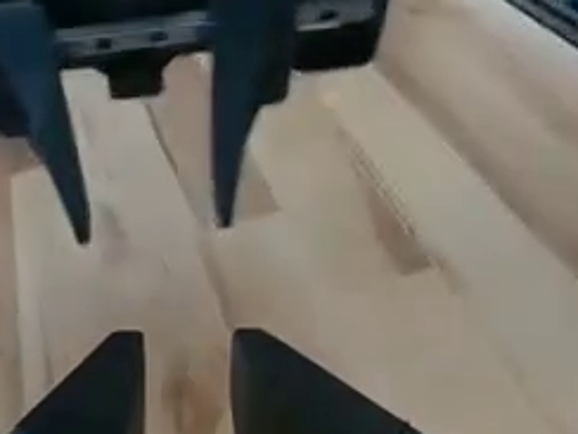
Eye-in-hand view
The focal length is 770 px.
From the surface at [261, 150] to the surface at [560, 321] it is 6.8 in.
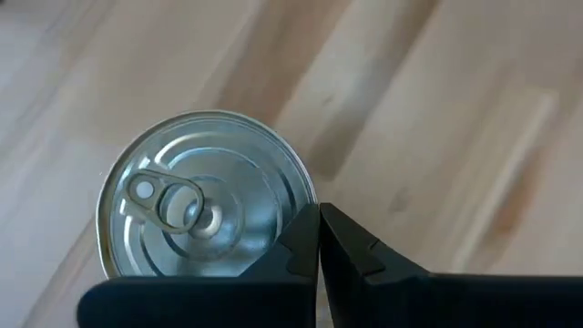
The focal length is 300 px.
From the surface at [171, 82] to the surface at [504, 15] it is 7.7 in.
